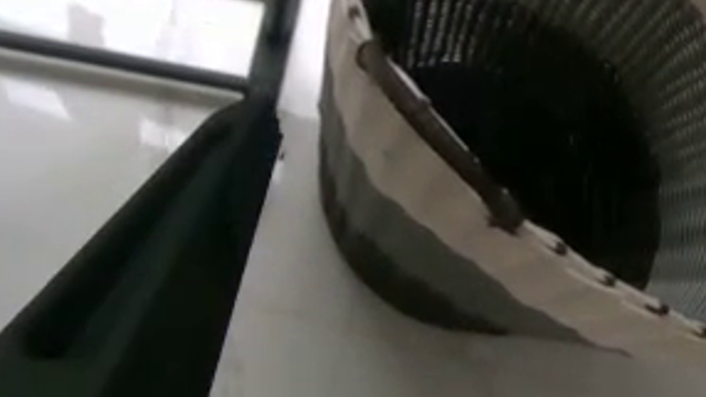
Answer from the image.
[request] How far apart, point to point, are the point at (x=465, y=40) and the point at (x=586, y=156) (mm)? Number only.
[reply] 193
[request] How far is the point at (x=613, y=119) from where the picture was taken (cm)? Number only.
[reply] 85.2
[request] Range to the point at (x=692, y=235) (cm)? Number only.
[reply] 73.4
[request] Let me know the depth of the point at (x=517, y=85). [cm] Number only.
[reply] 91.0
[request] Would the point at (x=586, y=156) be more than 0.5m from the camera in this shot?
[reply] Yes.
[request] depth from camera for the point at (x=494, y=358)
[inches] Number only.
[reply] 36.2
